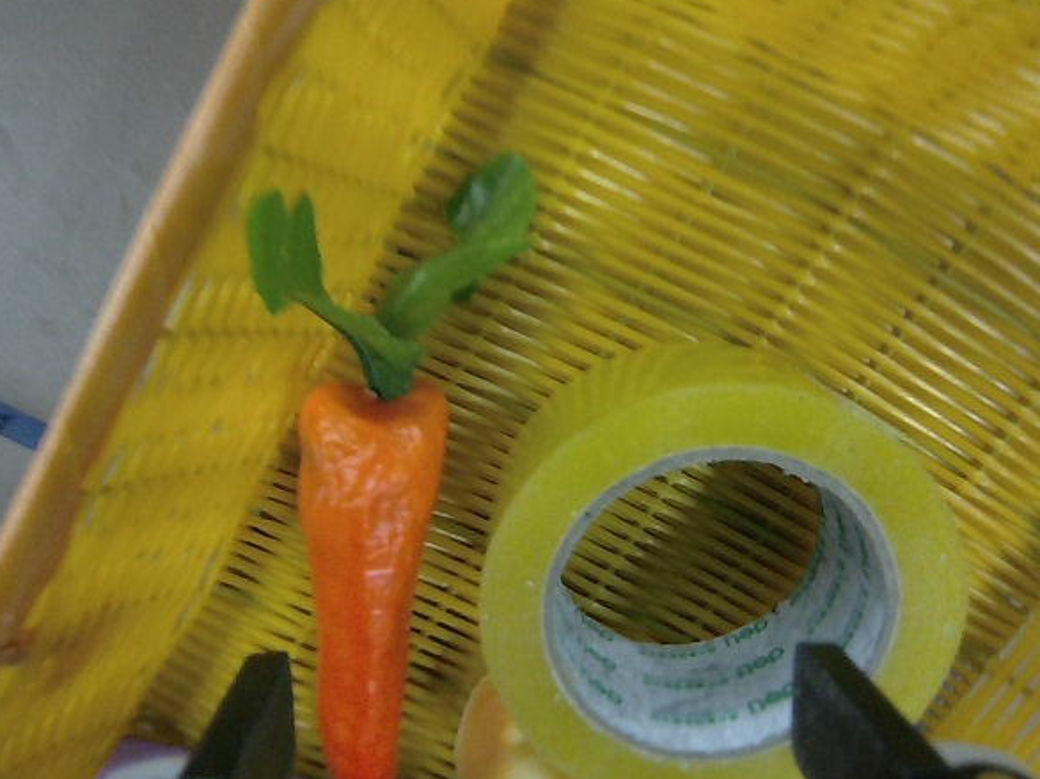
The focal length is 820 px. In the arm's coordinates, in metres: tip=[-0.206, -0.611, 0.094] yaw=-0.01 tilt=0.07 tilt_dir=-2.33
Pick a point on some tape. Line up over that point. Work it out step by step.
Tape: pixel (632, 716)
Going straight down, the gripper lands at: (535, 613)
Gap right in the image ≈ 0.023 m
Gap up in the image ≈ -0.033 m
Image right, in the arm's axes = (cos(yaw), sin(yaw)) = (cos(-0.01), sin(-0.01)) = (1.000, -0.010)
Image up, in the arm's axes = (-sin(yaw), cos(yaw)) = (0.010, 1.000)
Move = gap right × image right + gap up × image up = 0.023 × (1.000, -0.010) + (-0.033) × (0.010, 1.000) = (0.023, -0.033) m
New position = tip + move = (-0.206, -0.611) + (0.023, -0.033) = (-0.183, -0.644) m
Length of the move = √(0.023² + (-0.033)²) = 0.040 m
Lined up before the move (within 0.02 m)? 0.040 ≥ 0.02, so no
